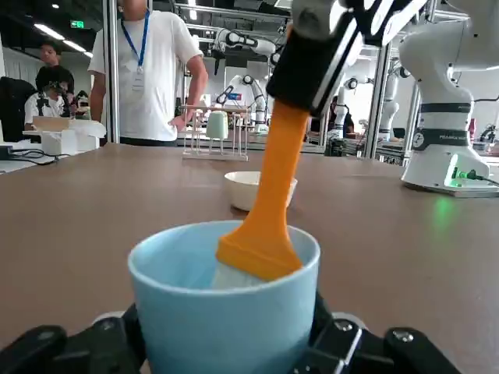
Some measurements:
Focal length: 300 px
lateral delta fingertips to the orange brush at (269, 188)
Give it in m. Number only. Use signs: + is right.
+0.016
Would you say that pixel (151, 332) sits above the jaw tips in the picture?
no
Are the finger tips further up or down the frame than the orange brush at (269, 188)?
down
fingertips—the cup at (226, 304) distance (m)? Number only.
0.076
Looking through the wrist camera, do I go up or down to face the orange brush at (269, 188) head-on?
up
